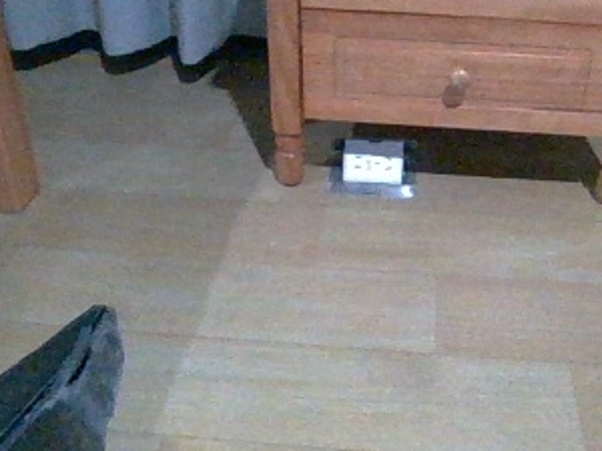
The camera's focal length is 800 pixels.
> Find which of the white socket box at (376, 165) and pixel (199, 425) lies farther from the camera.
The white socket box at (376, 165).
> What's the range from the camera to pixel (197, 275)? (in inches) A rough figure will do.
36 inches.
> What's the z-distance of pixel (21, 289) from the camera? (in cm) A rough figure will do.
90 centimeters.
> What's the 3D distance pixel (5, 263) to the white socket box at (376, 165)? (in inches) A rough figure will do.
18 inches.
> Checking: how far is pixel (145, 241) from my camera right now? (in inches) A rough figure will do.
38 inches.
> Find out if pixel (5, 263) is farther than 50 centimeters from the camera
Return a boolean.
True
